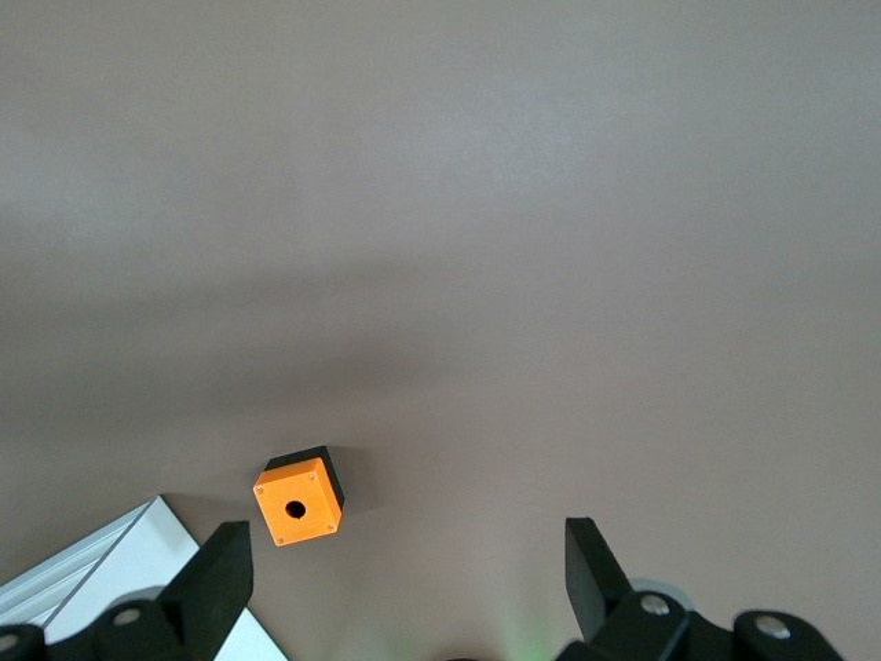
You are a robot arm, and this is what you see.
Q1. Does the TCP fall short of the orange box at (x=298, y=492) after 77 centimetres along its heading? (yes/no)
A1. no

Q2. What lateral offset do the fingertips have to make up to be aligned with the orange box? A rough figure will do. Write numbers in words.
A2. fourteen centimetres to the left

